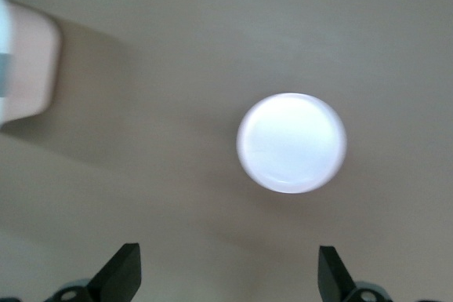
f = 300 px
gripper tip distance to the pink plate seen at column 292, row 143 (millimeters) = 407
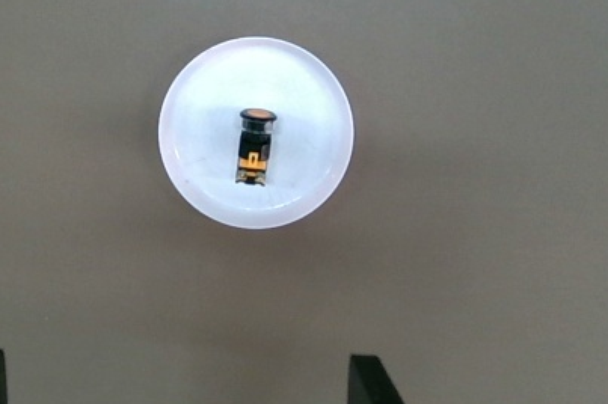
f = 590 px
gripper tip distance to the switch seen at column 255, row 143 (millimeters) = 382
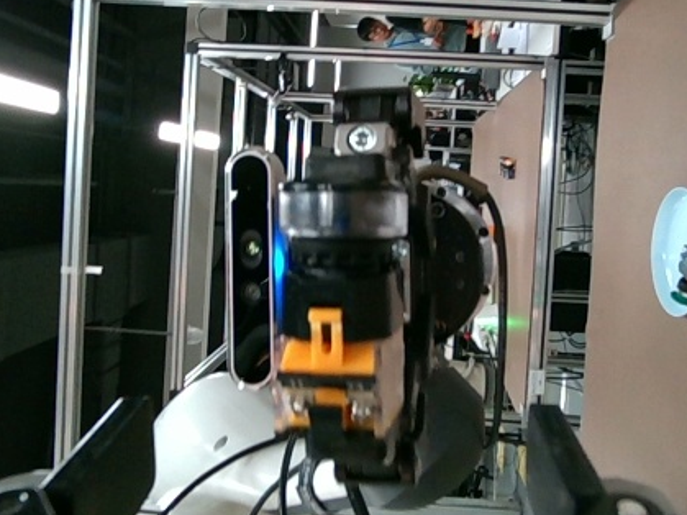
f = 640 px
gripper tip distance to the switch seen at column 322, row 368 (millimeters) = 14
